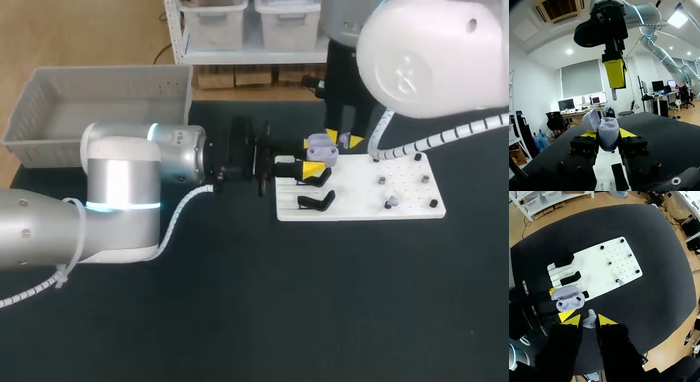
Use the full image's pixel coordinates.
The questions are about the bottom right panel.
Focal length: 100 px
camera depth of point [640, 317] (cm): 31.7
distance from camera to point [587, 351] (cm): 28.8
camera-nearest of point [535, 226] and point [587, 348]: point [587, 348]
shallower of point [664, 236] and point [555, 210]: point [664, 236]
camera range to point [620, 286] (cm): 31.1
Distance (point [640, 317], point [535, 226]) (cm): 169.4
